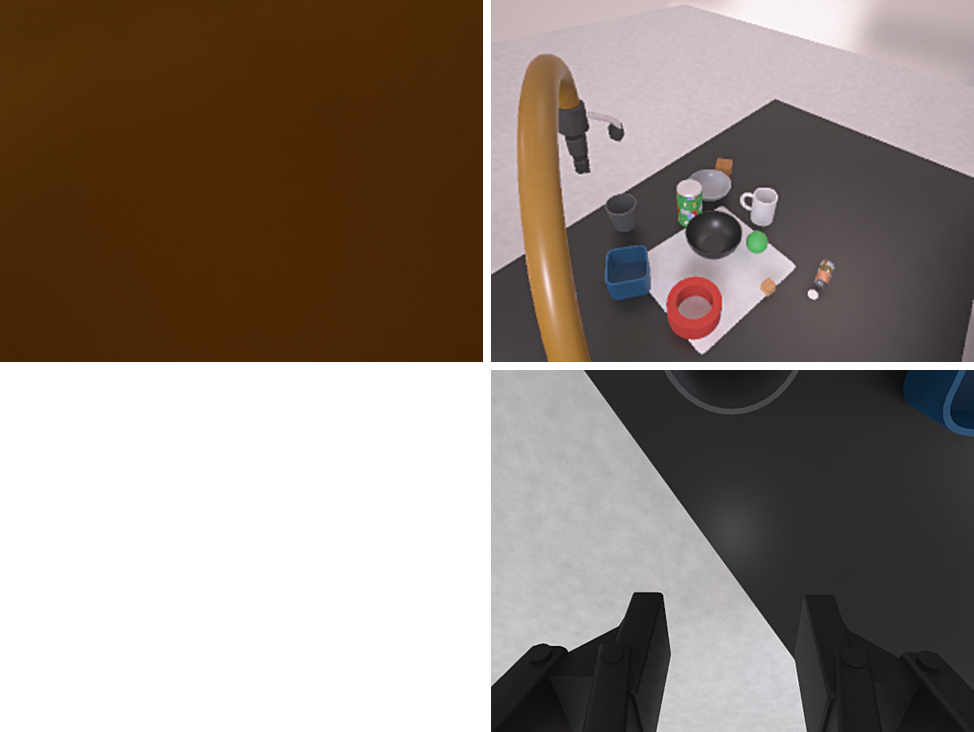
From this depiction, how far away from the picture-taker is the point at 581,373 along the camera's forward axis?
101.8cm

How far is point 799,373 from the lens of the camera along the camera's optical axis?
25.5 centimetres

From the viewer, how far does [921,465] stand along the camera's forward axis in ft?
0.970

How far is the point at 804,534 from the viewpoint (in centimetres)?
33.5

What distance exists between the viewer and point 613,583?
1484 mm

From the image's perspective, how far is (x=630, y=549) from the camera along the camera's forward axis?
138.5 cm

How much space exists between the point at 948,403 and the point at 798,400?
0.099 meters

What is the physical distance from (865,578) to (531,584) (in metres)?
1.502

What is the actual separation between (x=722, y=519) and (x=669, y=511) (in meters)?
0.989

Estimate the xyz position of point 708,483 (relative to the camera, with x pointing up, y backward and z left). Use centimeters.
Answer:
(5.8, -30.5, 2.1)

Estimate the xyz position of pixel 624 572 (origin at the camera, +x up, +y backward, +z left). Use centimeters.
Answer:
(-9.1, -145.3, 44.5)

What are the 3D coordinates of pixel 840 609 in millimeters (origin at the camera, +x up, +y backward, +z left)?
(-65, -393, -120)

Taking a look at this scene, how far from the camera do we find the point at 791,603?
388mm

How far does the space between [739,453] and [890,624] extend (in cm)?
26.5

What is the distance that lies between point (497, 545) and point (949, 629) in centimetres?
151.8

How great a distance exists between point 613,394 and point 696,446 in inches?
2.81

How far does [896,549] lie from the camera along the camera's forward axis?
34.5cm

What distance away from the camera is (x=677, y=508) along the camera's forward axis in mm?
1276
